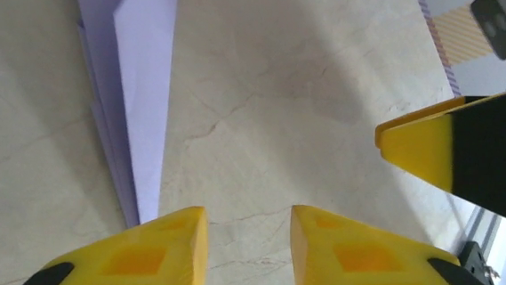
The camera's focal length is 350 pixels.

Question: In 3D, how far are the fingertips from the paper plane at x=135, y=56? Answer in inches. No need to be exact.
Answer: 4

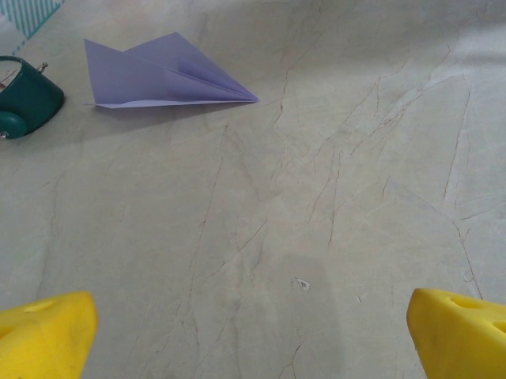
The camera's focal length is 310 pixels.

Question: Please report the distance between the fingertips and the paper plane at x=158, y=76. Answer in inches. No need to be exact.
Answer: 11

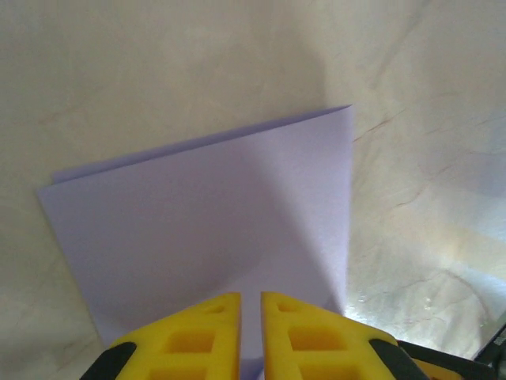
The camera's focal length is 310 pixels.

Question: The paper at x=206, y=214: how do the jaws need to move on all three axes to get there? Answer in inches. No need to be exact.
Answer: 1 to the left, 1 up, 0 forward

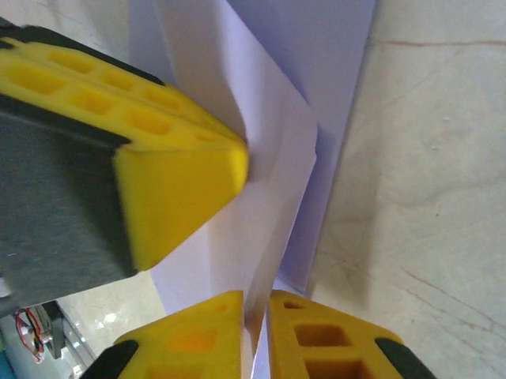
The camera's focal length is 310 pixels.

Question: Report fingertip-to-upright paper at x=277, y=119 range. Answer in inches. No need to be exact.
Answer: 2

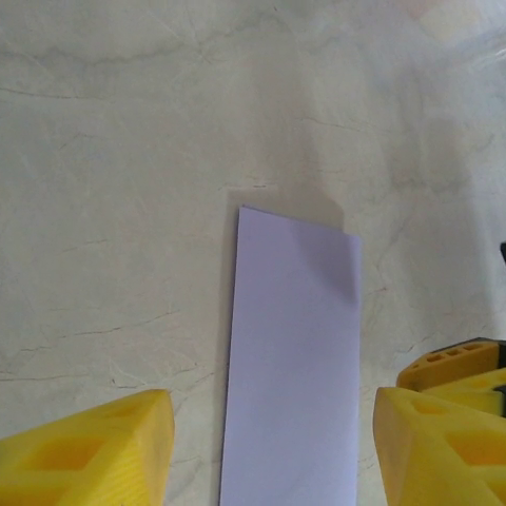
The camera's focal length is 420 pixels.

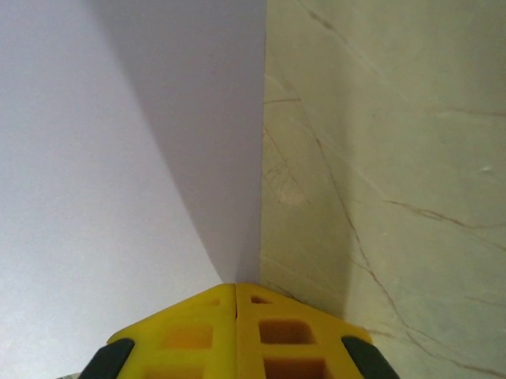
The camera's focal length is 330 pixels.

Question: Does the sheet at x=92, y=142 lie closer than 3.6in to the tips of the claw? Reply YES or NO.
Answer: YES

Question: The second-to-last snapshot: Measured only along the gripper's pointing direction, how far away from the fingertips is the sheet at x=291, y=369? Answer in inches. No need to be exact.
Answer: 4

